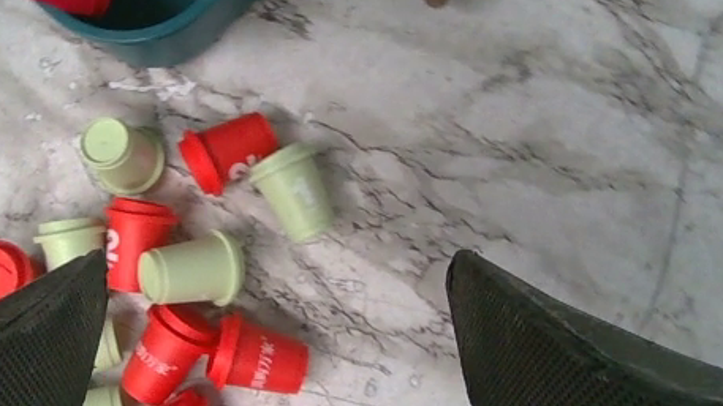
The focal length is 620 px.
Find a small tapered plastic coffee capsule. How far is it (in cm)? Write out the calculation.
Location: (192, 267)
Edges: (138, 269), (244, 269)
Apparent span = 244 - 138 = 106 px
True span ≈ 4.8 cm
Depth = focal length × true span / apparent span = 620 × 4.8 / 106 = 28.1 cm
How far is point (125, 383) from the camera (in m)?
0.29
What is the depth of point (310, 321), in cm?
31.2
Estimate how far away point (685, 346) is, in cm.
30.3
